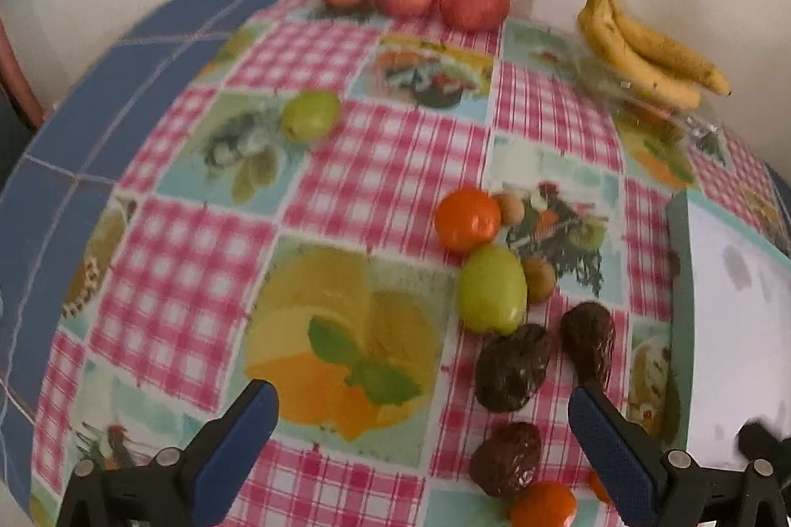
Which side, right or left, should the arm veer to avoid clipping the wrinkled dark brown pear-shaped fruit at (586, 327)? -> left
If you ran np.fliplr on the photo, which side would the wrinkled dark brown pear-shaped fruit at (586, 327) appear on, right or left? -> left
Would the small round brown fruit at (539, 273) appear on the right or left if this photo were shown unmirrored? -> right
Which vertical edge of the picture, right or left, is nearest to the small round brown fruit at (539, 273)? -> right
